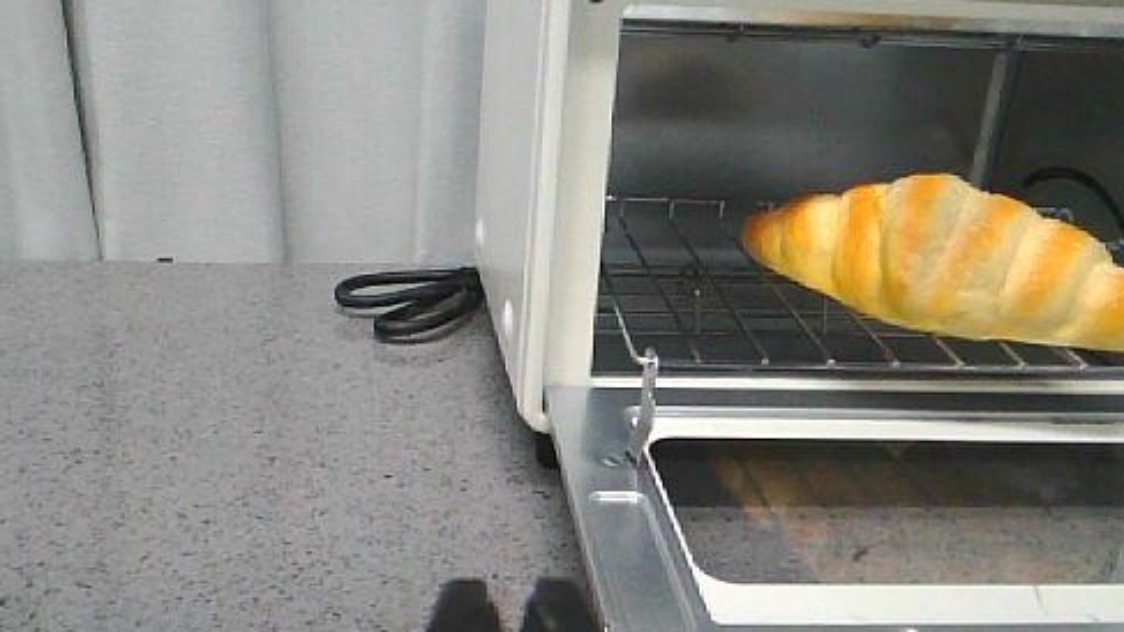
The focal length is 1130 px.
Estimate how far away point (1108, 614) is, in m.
0.324
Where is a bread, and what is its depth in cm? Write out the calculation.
Location: (924, 252)
Opposite edges: (949, 334), (981, 192)
Size in pixels = √((981 - 949)² + (334 - 192)²) = 146 px
Actual size ≈ 5.3 cm
Depth = focal length × actual size / size in pixels = 1130 × 5.3 / 146 = 41.0 cm
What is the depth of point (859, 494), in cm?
45.1
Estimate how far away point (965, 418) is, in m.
0.434
